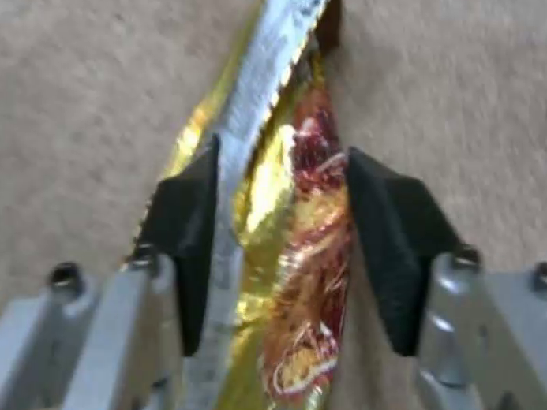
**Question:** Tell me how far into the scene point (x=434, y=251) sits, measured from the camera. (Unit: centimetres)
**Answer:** Approx. 9 cm

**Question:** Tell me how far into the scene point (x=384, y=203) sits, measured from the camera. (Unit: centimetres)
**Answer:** Approx. 10 cm

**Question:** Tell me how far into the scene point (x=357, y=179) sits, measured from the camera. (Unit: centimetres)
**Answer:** Approx. 12 cm

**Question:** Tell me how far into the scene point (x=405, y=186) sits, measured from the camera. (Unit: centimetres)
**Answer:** Approx. 11 cm

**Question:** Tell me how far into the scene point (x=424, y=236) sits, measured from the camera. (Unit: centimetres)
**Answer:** Approx. 9 cm

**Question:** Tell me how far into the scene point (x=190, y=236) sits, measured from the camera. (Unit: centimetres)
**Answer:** Approx. 9 cm

